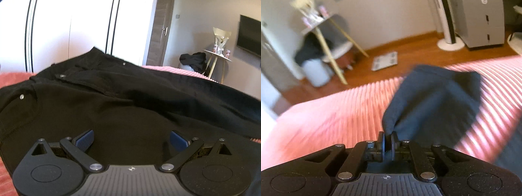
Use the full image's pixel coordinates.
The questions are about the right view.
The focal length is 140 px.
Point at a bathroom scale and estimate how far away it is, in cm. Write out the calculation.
Pixel: (385, 60)
Opposite edges: (371, 65), (397, 57)
Size in pixels = √((397 − 371)² + (65 − 57)²) = 27 px
Real size ≈ 29.8 cm
Depth = focal length × real size / size in pixels = 140 × 29.8 / 27 = 154.5 cm
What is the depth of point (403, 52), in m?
1.46
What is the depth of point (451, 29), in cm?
112.5
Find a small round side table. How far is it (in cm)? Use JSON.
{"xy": [318, 23], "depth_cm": 109.9}
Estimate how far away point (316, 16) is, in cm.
111.3
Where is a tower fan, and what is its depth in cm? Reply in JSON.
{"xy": [447, 14], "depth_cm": 102.3}
